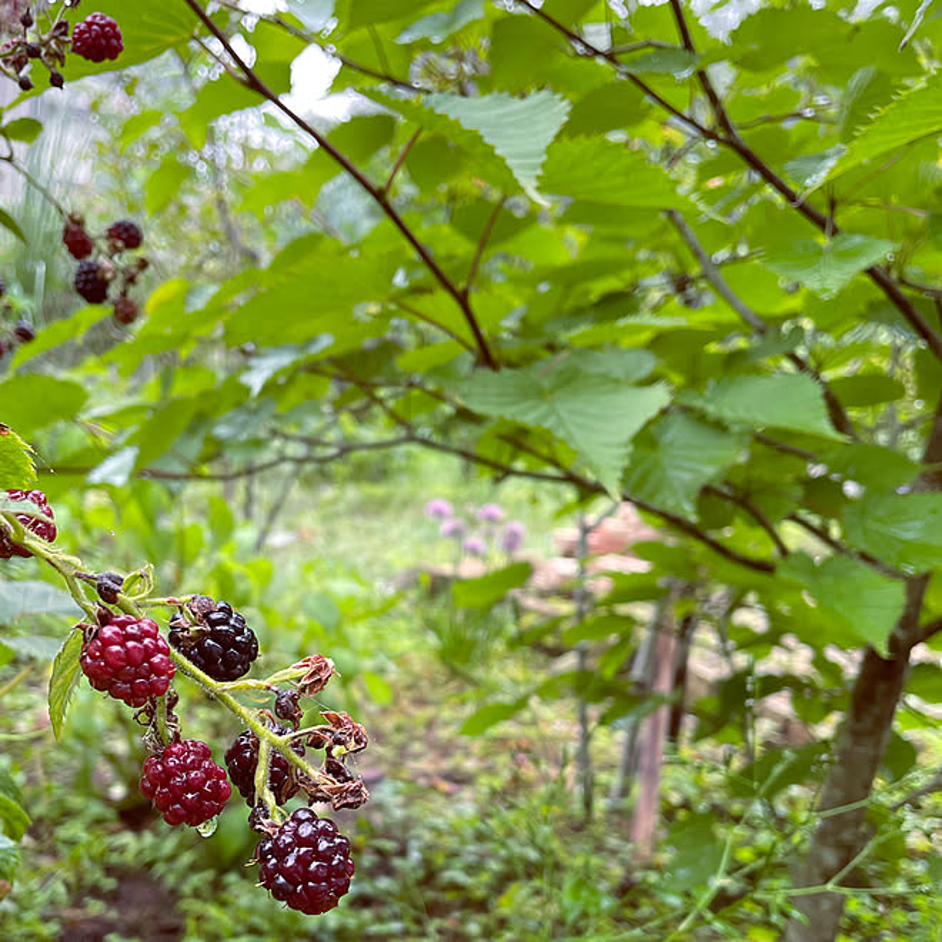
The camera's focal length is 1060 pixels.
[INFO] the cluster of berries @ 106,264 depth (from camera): 0.418 metres.
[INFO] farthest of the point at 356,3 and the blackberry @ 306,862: The point at 356,3.
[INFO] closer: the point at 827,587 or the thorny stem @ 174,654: The thorny stem @ 174,654.
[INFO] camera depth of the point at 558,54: 0.433 metres.
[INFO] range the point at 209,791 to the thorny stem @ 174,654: 0.043 metres.
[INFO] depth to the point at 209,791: 0.259 metres.
